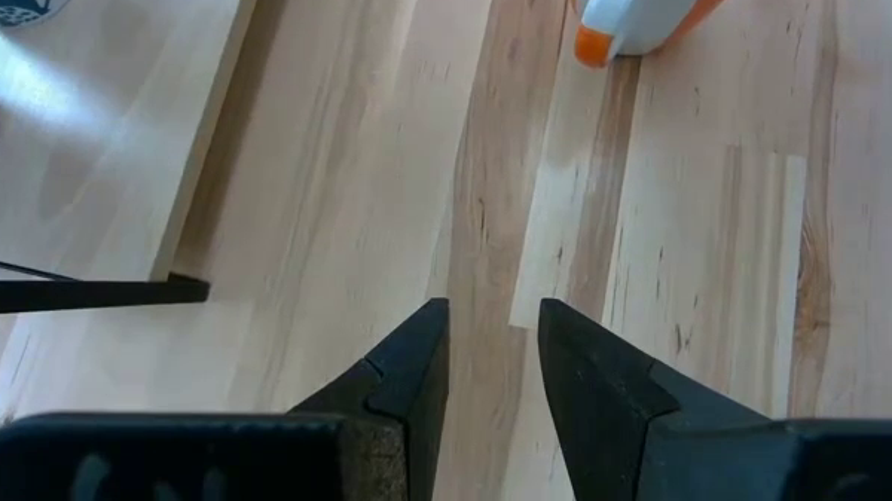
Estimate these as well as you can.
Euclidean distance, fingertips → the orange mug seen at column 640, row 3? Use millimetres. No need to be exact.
I estimate 143 millimeters.
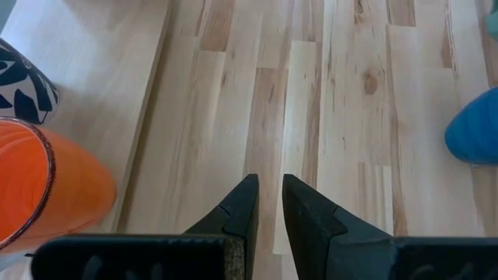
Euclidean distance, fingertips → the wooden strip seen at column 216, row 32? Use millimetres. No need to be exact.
I estimate 309 millimeters.
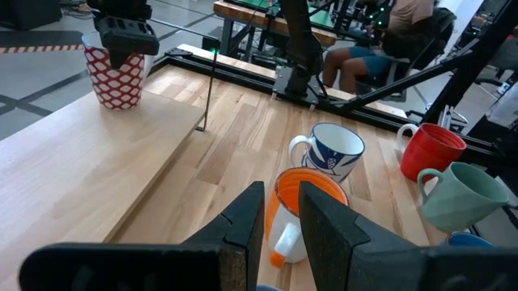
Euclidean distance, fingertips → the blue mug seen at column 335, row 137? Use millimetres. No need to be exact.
I estimate 339 millimeters.
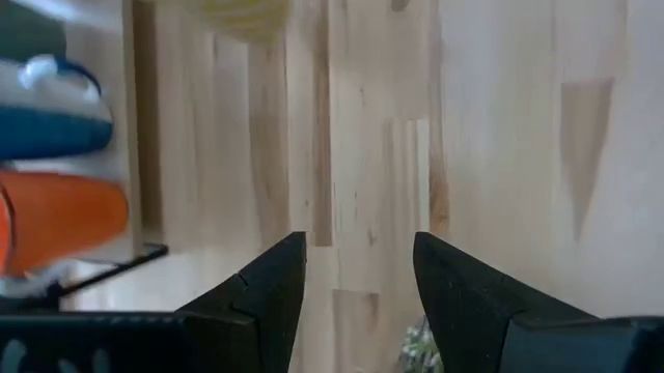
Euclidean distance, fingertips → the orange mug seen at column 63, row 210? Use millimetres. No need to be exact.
I estimate 292 millimeters.
